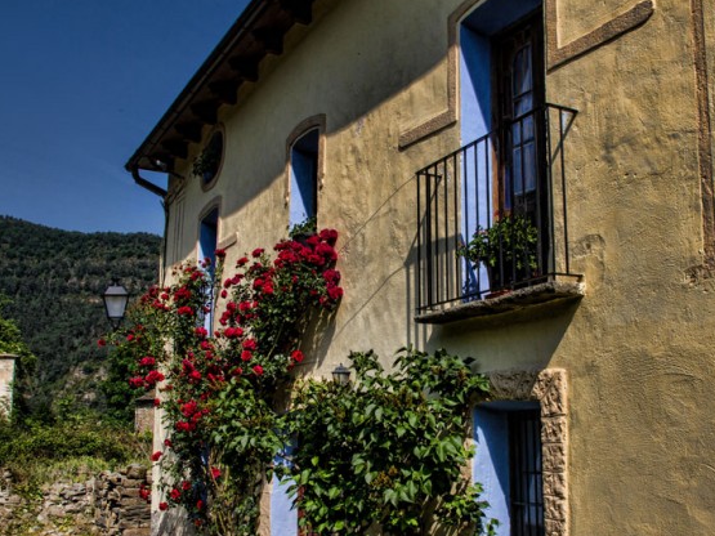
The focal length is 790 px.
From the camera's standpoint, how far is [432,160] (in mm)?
6164

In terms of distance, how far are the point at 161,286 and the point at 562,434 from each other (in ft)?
31.6

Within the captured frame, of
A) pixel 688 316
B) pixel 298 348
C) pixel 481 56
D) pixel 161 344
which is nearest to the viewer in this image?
pixel 688 316

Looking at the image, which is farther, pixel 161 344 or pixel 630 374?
pixel 161 344

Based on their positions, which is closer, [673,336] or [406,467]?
[673,336]

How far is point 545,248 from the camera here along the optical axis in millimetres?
4917

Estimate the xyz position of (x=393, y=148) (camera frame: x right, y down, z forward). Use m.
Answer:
(0.31, -1.01, 6.74)

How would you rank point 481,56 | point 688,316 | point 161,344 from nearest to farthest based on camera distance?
1. point 688,316
2. point 481,56
3. point 161,344

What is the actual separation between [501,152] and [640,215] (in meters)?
1.79

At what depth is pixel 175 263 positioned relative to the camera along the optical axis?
13.3m

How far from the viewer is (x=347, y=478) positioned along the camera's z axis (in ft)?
18.4

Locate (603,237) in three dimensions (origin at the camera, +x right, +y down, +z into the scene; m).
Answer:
(1.41, -0.17, 4.40)

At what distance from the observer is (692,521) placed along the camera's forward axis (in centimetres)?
361

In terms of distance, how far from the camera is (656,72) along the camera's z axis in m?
4.15

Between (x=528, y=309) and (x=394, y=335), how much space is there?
1742 mm

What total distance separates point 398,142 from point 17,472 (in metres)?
14.1

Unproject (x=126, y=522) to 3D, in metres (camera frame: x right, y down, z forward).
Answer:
(-3.50, 3.91, 12.49)

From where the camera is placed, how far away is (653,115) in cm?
412

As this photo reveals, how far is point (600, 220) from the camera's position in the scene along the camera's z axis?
14.6 ft

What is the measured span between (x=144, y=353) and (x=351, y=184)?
4733 millimetres

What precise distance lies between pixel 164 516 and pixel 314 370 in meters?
5.66

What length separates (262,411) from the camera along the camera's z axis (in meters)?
7.45
